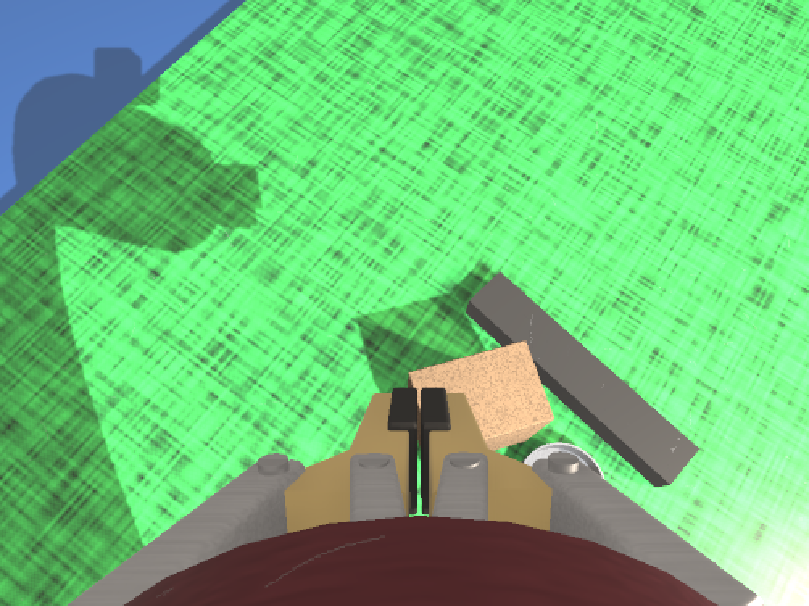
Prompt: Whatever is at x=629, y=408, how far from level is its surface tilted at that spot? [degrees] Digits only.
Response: 0

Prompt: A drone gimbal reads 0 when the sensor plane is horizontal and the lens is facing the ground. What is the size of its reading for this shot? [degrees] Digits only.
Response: 23

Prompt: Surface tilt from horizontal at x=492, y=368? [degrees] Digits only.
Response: 0

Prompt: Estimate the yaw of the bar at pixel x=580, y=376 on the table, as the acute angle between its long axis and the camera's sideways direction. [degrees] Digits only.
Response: 46

